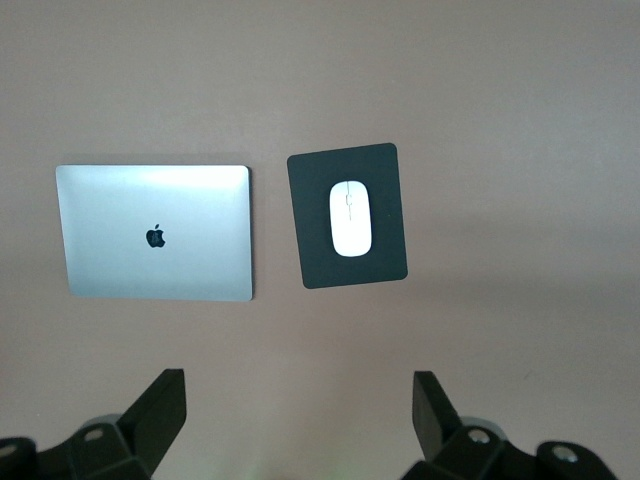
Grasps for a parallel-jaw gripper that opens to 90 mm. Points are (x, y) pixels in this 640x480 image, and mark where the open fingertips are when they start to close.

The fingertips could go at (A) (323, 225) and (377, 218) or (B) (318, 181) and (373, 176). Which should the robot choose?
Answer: A

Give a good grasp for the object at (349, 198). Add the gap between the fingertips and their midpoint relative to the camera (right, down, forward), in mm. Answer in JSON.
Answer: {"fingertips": [[324, 220], [376, 216]], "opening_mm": 78, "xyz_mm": [41, -39, 588]}

